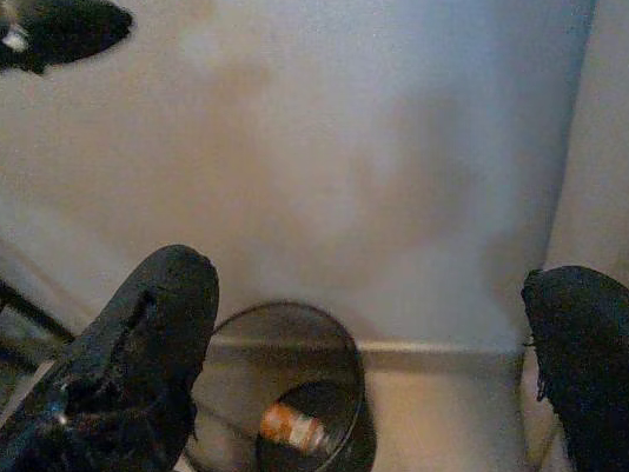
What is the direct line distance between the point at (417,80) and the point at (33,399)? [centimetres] Estimated: 38.4 cm.
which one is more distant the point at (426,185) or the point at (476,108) Probably the point at (426,185).
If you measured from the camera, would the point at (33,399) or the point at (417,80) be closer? The point at (33,399) is the nearer one.
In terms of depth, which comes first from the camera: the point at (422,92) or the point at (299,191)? Pretty sure it's the point at (422,92).
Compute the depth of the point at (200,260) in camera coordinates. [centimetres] Roughly 10.0 cm from the viewpoint.
